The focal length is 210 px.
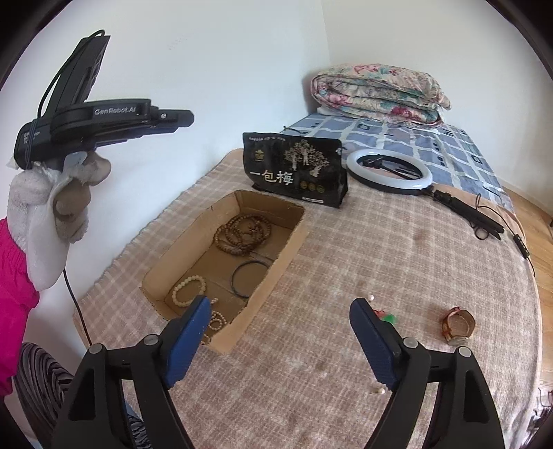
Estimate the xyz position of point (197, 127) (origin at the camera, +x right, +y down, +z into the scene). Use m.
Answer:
(-0.244, -0.339, 0.542)

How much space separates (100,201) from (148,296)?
0.980ft

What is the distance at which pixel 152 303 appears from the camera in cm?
25.3

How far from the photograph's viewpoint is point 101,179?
140 millimetres

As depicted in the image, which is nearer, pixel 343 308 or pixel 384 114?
pixel 343 308

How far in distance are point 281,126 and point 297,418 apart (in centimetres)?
104.2

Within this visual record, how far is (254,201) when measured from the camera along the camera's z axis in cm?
41.0

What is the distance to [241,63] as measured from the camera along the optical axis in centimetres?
56.2

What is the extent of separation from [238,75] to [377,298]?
2.593 ft

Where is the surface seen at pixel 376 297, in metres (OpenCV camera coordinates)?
(0.146, 0.085, 0.283)

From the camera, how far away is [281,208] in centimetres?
38.0

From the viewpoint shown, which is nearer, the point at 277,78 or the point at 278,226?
the point at 278,226

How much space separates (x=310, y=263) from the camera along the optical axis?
346 millimetres

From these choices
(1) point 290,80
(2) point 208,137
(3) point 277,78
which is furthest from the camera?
(1) point 290,80

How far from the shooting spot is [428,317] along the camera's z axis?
23.9 cm

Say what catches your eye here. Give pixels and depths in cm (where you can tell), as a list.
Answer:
- watch [458, 325]
- wooden beads [242, 233]: 40.2 cm
- white glove [41, 221]
- cardboard box [290, 254]

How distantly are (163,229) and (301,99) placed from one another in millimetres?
993

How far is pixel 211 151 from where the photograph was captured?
2.043 feet
